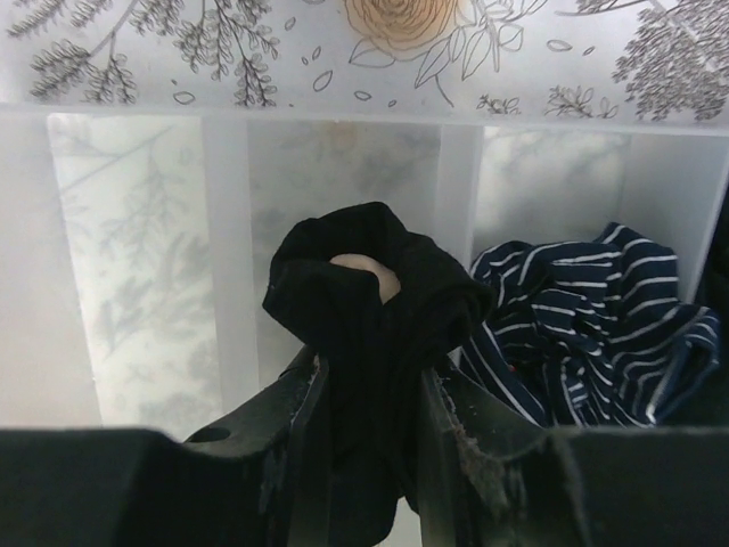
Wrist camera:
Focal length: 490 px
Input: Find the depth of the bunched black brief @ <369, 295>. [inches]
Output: 4.7
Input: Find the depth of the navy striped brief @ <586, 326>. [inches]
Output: 6.0
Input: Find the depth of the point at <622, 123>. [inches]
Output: 7.3
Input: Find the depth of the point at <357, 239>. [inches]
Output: 5.5
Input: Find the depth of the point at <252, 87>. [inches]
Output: 7.0
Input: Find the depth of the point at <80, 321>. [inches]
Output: 8.1
